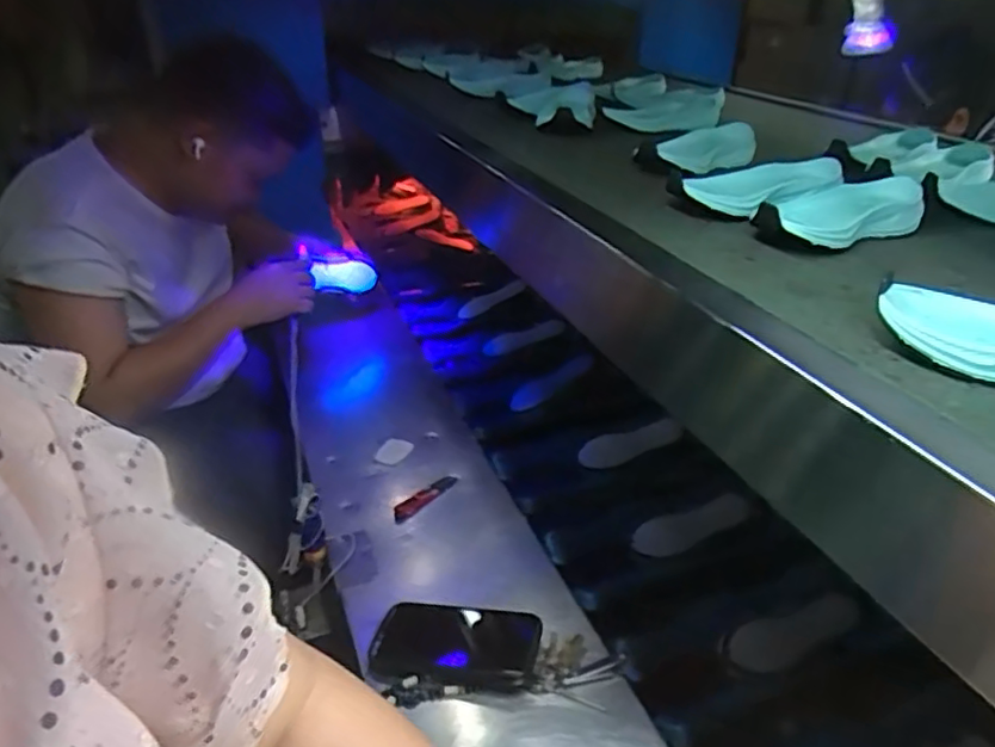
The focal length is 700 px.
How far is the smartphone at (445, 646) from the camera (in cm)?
70.9
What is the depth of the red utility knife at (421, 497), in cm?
93.4
